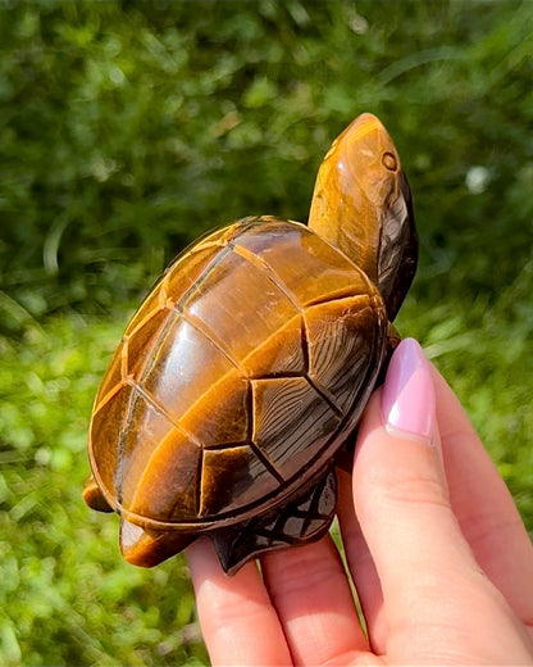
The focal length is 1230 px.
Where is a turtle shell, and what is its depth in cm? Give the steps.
Pixel: (236, 379)
Opposite edges: (126, 517), (336, 250)
Apparent size = sqrt((336 - 126)**2 + (517 - 250)**2) = 340 px
True size ~ 6.9 cm
Depth = focal length * true size / apparent size = 1230 * 6.9 / 340 = 25.0 cm
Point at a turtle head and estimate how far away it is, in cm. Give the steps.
Pixel: (368, 208)
Opposite edges: (347, 128), (393, 316)
Apparent size = sqrt((393 - 347)**2 + (316 - 128)**2) = 194 px
True size ~ 4.4 cm
Depth = focal length * true size / apparent size = 1230 * 4.4 / 194 = 27.9 cm
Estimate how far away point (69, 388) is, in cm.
34.4
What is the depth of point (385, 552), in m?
0.235
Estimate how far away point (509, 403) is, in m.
0.339
